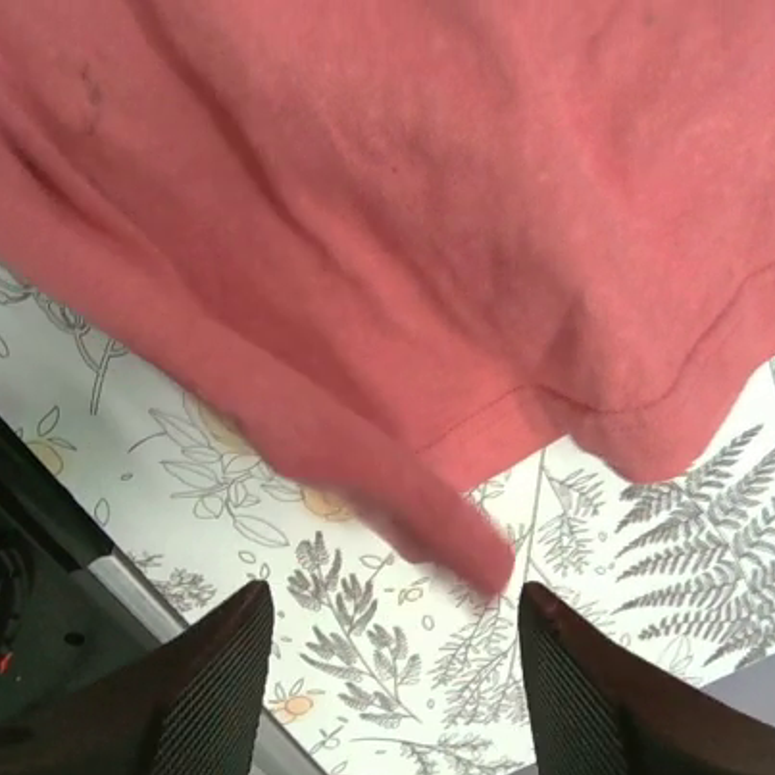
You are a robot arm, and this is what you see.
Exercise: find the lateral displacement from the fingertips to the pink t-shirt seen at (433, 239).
Right: 1.2 centimetres
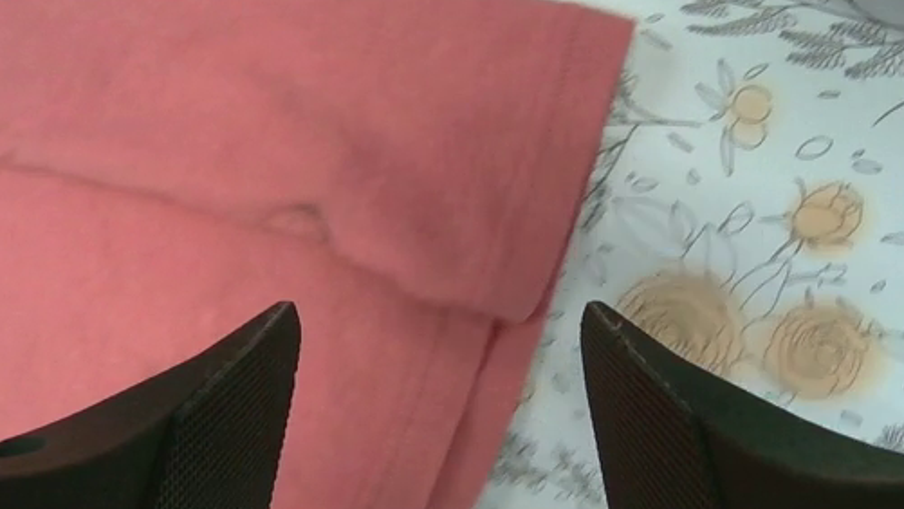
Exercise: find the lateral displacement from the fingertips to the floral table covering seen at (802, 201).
Right: 10.4 centimetres
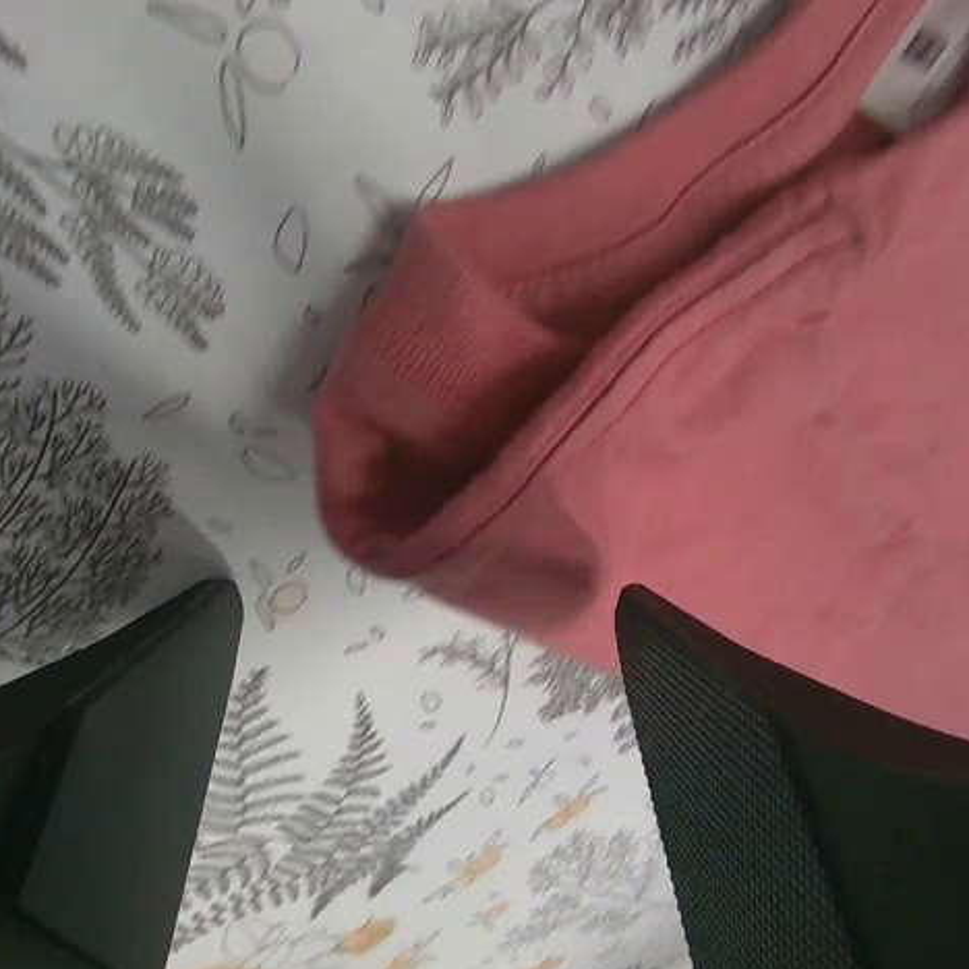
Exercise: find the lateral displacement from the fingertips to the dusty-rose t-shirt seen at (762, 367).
Right: 6.4 centimetres
